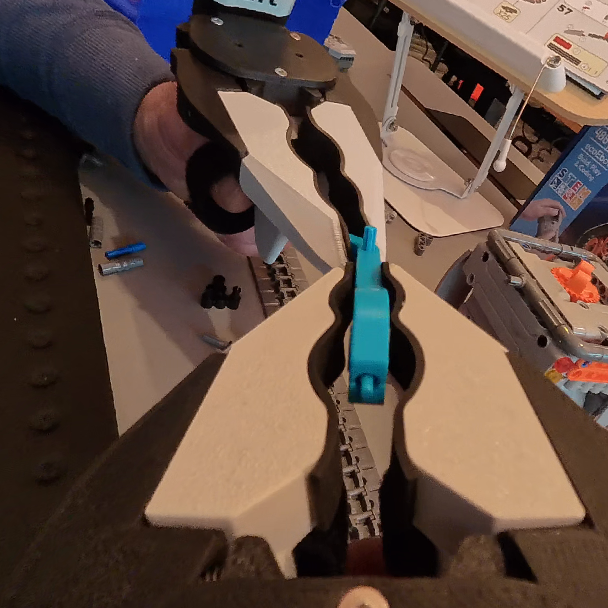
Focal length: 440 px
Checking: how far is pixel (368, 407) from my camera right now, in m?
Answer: 0.270 m
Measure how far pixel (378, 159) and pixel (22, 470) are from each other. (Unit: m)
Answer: 0.189 m
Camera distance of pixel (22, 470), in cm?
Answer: 18.4 cm
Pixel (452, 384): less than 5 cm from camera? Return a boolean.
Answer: false
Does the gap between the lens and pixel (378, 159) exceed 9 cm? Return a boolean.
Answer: true
